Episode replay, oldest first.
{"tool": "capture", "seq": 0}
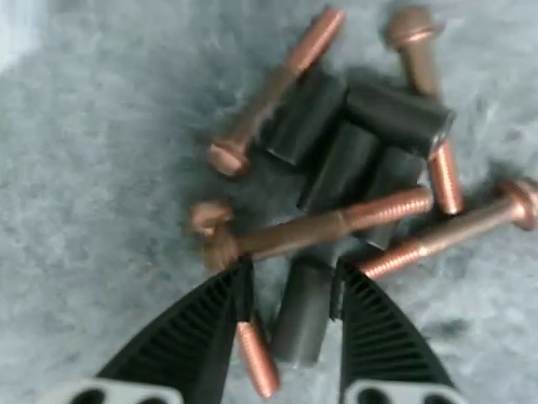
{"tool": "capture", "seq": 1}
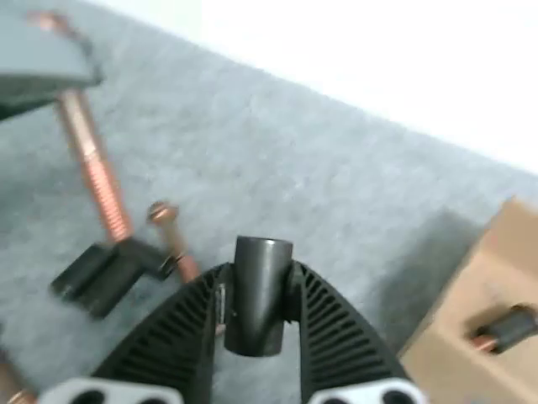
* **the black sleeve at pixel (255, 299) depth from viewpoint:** 121 mm.
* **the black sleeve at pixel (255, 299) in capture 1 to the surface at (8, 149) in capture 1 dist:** 268 mm.
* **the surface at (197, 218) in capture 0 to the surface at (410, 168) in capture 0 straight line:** 77 mm.
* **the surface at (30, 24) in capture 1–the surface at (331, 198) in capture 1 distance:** 246 mm.
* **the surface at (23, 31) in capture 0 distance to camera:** 144 mm.
